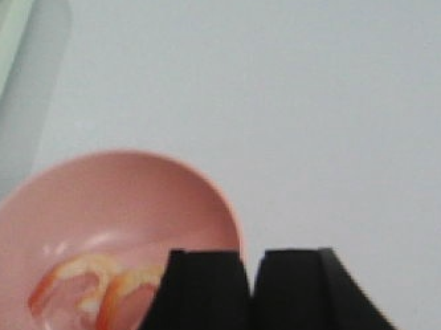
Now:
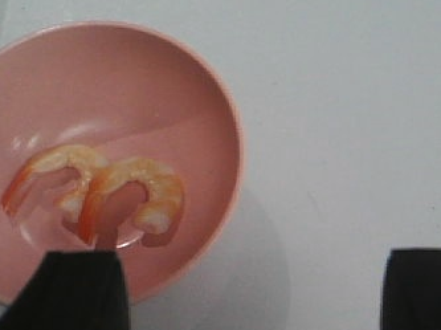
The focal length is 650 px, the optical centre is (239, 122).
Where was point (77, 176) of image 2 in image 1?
[95, 282]
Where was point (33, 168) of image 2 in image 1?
[57, 274]
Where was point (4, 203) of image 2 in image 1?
[31, 304]
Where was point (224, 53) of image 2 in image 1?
[225, 177]
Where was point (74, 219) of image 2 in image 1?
[92, 319]
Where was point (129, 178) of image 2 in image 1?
[142, 282]
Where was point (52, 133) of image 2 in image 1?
[75, 244]
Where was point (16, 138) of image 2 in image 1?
[45, 248]
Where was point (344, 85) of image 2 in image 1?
[330, 204]
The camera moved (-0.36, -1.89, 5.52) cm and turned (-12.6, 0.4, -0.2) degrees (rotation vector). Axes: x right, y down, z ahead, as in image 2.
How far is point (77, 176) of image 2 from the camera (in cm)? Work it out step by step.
Same point in image 1: (95, 282)
Lens distortion: small
Corrected for the turn = (95, 282) rotated by (12.6, -0.4, 0.2) degrees = (94, 136)
Disparity in y = 136 - 176 = -40 px
Pixels from centre = 136 - 122 = 14 px
Depth = (focal length * move down - pixels from centre * move ahead) / disparity = (650 * (-1.89) - 14 * 5.52) / (-40) = (-1228.5 - 77.28) / (-40) = -1305.78 / (-40) = 32.6 cm
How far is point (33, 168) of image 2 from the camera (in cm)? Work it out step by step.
Same point in image 1: (57, 274)
Lens distortion: small
Corrected for the turn = (57, 274) rotated by (12.6, -0.4, 0.2) degrees = (57, 128)
Disparity in y = 128 - 168 = -40 px
Pixels from centre = 128 - 122 = 6 px
Depth = (focal length * move down - pixels from centre * move ahead) / disparity = (650 * (-1.89) - 6 * 5.52) / (-40) = (-1228.5 - 33.12) / (-40) = -1261.62 / (-40) = 31.5 cm
